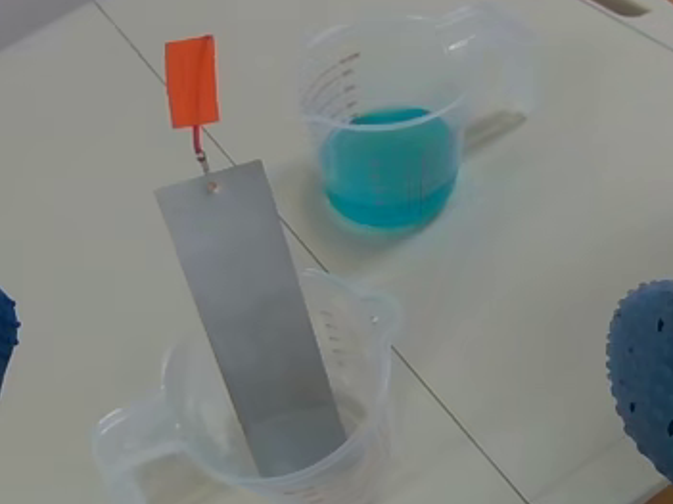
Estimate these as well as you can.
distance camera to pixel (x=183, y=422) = 29.2cm.
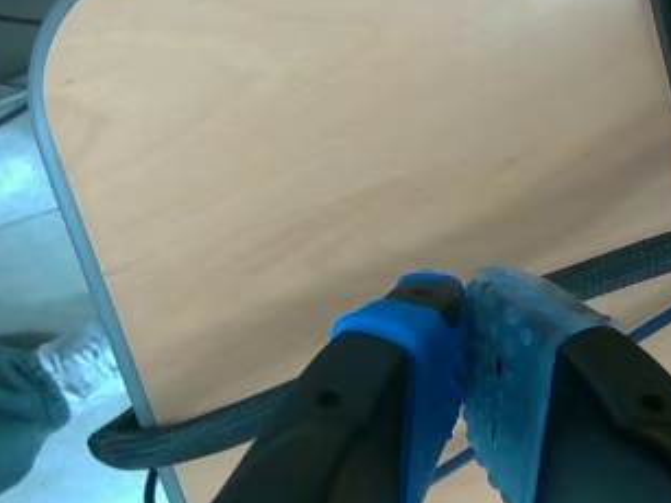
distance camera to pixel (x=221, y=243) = 34.1cm.
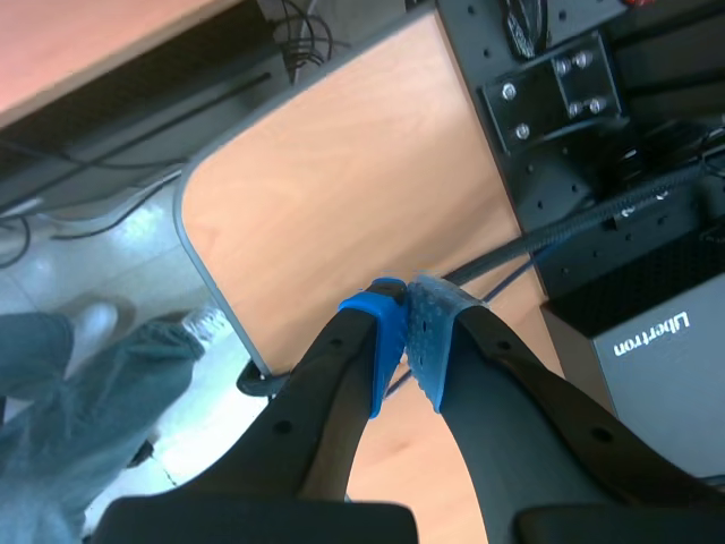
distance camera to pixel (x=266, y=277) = 34.7cm.
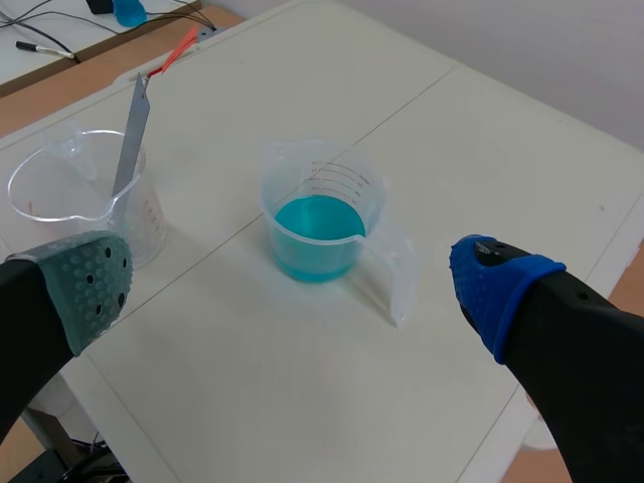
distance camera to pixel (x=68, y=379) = 29.3cm.
